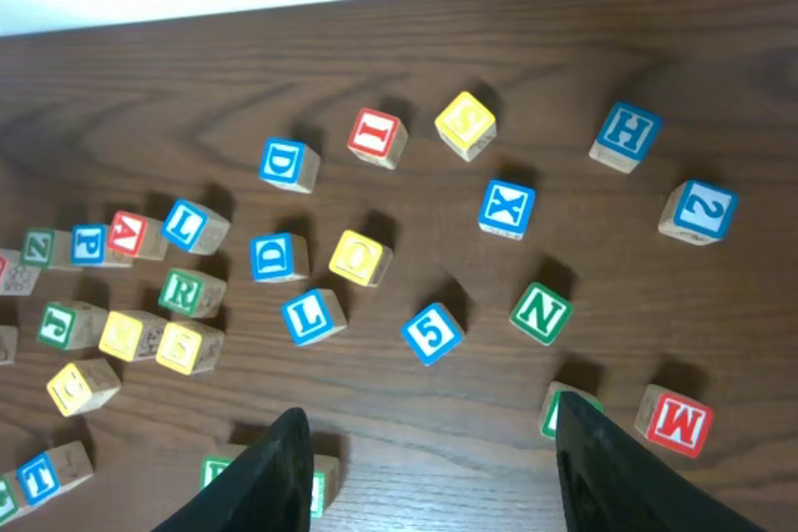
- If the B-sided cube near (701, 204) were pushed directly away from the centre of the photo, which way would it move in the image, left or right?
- right
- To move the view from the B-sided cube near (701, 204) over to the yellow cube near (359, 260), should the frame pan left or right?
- left
